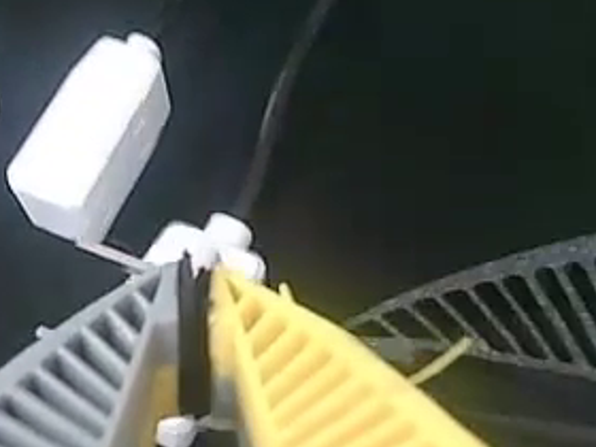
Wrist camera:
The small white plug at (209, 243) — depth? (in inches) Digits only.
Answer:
9.5
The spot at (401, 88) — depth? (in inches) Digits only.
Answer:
11.1
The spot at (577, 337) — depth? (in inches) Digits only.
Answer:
4.5
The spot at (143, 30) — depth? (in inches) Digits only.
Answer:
11.3
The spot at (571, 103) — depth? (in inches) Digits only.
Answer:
11.2
